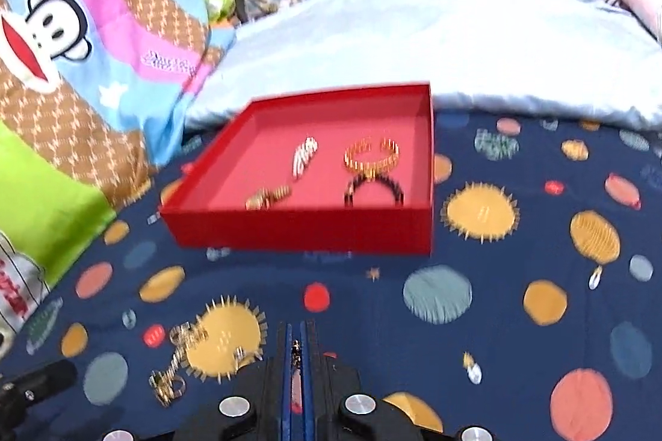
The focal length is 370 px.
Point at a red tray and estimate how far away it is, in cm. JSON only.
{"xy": [294, 227], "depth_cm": 29.5}
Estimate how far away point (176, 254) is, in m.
0.358
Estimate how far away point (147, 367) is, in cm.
26.6
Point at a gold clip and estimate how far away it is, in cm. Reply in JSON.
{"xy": [266, 197], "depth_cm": 37.2}
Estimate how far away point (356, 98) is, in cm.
44.1
